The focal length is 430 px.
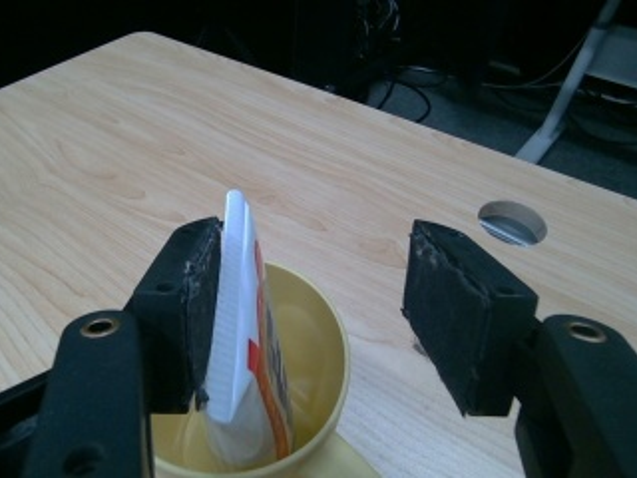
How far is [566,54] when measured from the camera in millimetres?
1603

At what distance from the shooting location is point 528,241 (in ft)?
1.11

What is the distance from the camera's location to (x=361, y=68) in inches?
63.33

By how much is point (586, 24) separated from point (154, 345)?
1.85m

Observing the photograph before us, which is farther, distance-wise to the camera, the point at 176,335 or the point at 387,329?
the point at 387,329

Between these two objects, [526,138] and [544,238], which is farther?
[526,138]

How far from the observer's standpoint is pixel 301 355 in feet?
0.60

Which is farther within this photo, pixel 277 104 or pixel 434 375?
pixel 277 104

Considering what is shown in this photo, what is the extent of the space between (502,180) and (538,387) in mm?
341

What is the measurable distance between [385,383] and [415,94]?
162.6 cm

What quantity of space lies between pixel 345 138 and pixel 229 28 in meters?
1.14

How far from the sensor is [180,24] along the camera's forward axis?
126.3 centimetres

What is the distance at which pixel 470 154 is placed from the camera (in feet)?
1.33

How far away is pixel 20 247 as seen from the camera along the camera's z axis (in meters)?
0.31

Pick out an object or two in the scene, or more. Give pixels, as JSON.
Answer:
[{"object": "tube", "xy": [243, 329]}]

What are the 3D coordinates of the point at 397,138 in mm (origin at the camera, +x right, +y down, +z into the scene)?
(74, -96, 421)

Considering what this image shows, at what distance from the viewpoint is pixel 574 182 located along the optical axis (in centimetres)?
38.3

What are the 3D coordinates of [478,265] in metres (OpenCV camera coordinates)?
(0.029, 0.005, 0.083)
